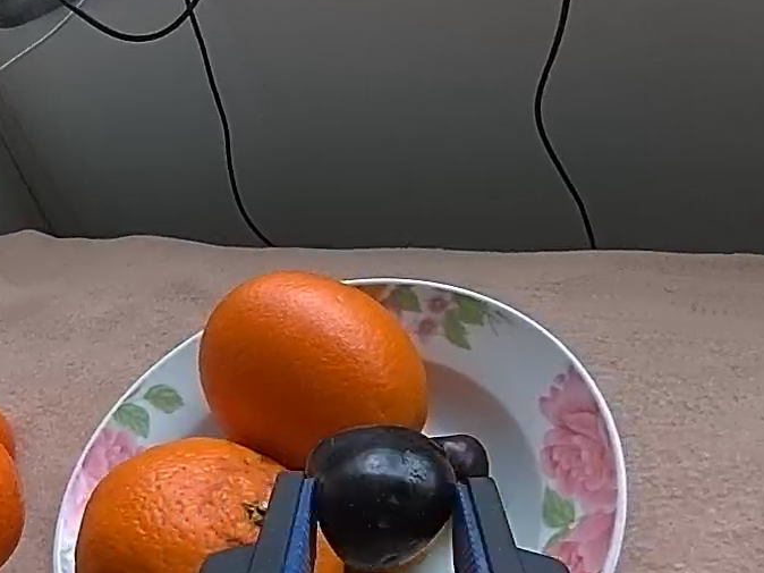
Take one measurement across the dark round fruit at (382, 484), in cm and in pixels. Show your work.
True size: about 2.4 cm
Opposite edges: (373, 427), (397, 565)
Size in pixels = sqrt((397 - 373)^2 + (565 - 427)^2) = 140 px
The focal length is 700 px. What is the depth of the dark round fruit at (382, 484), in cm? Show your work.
Distance from the camera = focal length * true size / size in pixels = 700 * 2.4 / 140 = 12.0 cm
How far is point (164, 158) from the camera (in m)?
0.513
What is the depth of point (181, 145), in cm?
49.8
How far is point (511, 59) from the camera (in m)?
0.377
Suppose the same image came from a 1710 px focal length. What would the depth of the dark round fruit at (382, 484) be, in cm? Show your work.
Distance from the camera = focal length * true size / size in pixels = 1710 * 2.4 / 140 = 29.3 cm
